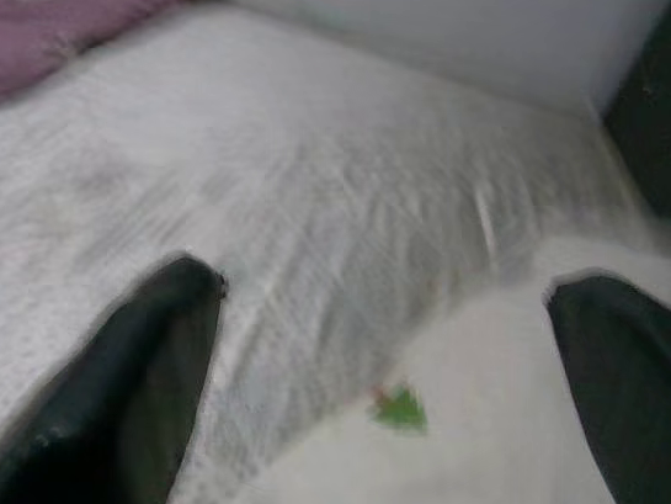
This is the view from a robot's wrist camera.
For point x=490, y=248 versus point x=493, y=451, closer to the camera is point x=493, y=451.
The scene depth at point x=325, y=454 is 35.1 cm.
Between point x=297, y=143 and point x=494, y=388, the one that lies farther from the camera is point x=297, y=143.
The z-distance from the camera to point x=211, y=166 is 77.8 cm.
Point x=410, y=428 appears at a camera distance of 34.0 cm.
